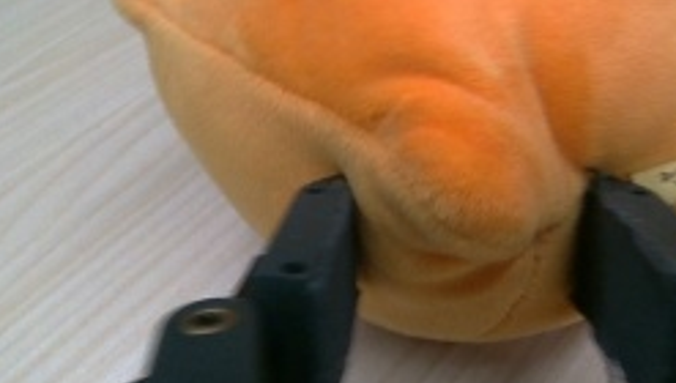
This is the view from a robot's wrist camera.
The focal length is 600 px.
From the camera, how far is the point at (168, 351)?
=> About 6.5 centimeters
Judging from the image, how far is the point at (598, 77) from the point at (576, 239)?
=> About 2.8 centimeters
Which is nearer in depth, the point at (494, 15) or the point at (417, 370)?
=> The point at (494, 15)
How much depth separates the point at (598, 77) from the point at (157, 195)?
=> About 10.4 centimeters
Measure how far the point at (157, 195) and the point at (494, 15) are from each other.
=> About 13.8 centimeters
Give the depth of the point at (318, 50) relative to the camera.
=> About 9.3 centimeters
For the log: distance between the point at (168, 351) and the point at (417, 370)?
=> About 9.3 centimeters
